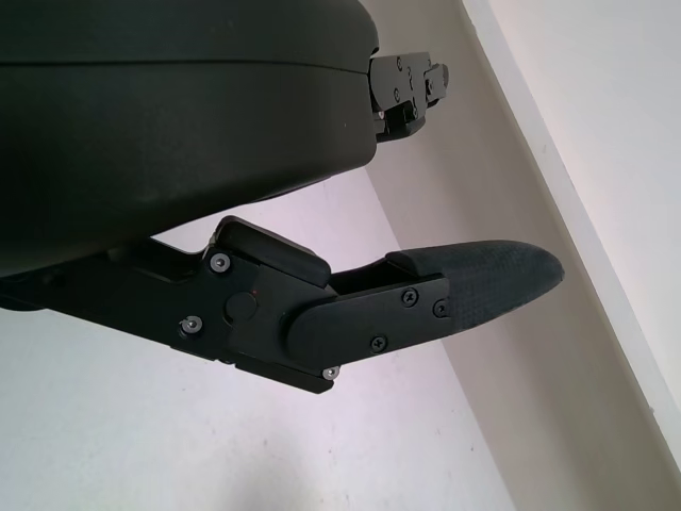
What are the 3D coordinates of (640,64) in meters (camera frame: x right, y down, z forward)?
(0.280, -0.174, 0.385)

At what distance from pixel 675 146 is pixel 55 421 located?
507 mm

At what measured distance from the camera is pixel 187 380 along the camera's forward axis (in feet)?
0.62

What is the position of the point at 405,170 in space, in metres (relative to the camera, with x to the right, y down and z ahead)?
(0.070, -0.085, 0.441)

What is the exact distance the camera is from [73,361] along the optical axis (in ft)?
0.51

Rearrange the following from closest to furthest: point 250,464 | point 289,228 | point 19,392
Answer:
point 19,392 < point 250,464 < point 289,228

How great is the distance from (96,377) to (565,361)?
1.425 feet

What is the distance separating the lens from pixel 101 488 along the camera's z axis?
5.73 inches

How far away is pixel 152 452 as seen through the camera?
0.537 ft

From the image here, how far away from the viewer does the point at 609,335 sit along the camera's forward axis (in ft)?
1.36

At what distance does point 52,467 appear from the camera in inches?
5.38

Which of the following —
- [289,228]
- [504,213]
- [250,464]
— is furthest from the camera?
[504,213]

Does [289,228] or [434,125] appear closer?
[289,228]

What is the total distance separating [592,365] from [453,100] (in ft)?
1.01

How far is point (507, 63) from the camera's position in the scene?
37.6 centimetres

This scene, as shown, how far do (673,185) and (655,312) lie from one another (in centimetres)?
12.6

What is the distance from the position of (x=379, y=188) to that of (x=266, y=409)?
0.29 metres

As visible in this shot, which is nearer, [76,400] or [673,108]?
[76,400]

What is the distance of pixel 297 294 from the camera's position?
3.30 inches

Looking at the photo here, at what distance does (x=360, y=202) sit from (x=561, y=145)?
8.01 inches

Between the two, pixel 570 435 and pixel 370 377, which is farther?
pixel 570 435

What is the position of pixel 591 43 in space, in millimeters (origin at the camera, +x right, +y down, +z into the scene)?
(237, -196, 389)

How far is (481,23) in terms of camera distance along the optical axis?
0.37 metres
